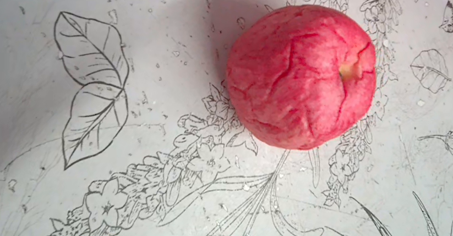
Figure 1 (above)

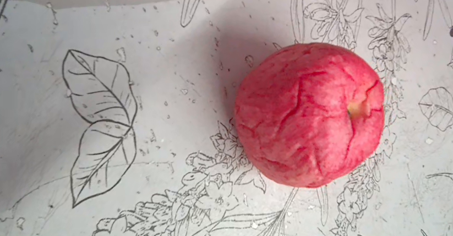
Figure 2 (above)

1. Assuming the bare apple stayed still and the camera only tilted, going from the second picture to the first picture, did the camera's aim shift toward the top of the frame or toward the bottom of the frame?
toward the bottom of the frame
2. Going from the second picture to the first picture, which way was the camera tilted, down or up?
down
